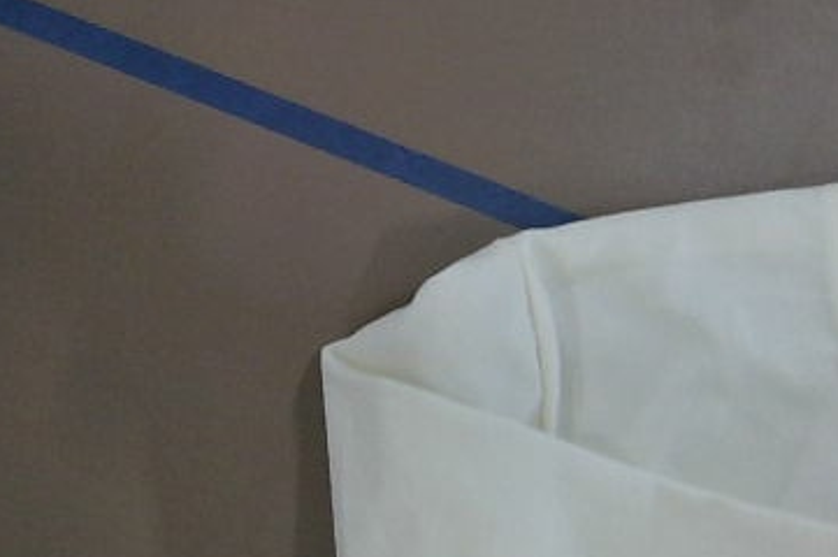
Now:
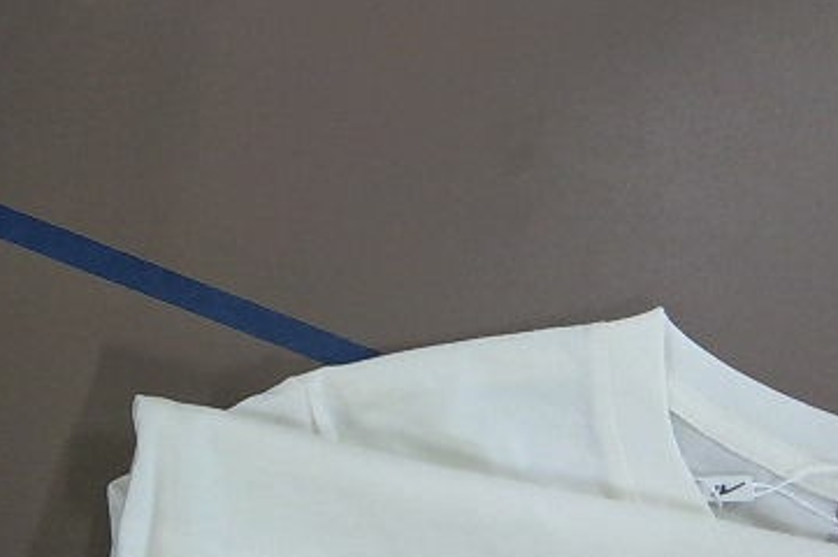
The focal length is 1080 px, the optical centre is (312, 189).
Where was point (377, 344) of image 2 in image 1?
[577, 205]
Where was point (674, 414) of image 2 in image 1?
out of view
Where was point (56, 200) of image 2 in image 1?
[220, 45]
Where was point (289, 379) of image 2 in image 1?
[492, 244]
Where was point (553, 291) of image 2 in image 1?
[777, 151]
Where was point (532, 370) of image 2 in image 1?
[757, 237]
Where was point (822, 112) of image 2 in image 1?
out of view
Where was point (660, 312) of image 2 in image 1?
out of view
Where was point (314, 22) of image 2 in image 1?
out of view
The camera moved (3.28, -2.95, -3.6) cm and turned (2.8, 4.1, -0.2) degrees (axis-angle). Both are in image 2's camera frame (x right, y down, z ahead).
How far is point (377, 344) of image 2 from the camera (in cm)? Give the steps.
Match in image 1: (577, 205)
Lens distortion: small
With the camera's turn undone = (577, 205) rotated by (-2.8, -4.1, 0.2) degrees = (497, 258)
Shift in x = 497 - 377 = 120 px
Pixels from centre = 497 - 312 = 185 px
Depth = (focal length × move right - pixels from centre × move ahead) / shift = (1080 × 3.28 - 185 × (-3.6)) / 120 = (3542.4 - (-666)) / 120 = 4208.4 / 120 = 35.1 cm
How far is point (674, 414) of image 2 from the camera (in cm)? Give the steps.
Match in image 1: out of view, so can't triangulate
Estimated depth ≈ 35.5 cm
